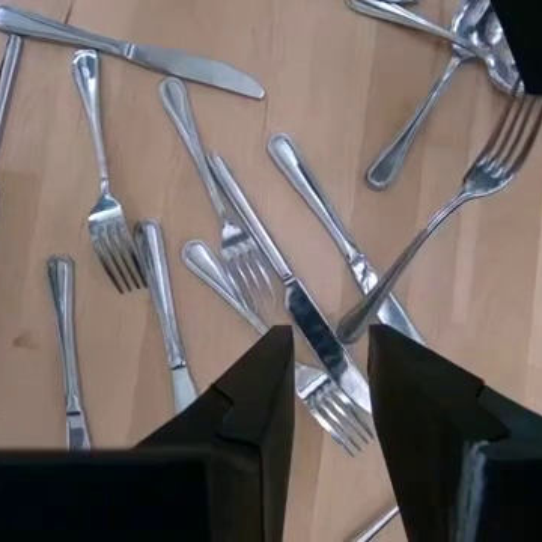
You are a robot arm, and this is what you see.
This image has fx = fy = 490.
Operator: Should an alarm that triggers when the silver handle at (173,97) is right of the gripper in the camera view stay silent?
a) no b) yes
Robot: b
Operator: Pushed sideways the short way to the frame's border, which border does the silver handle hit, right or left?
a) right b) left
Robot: b
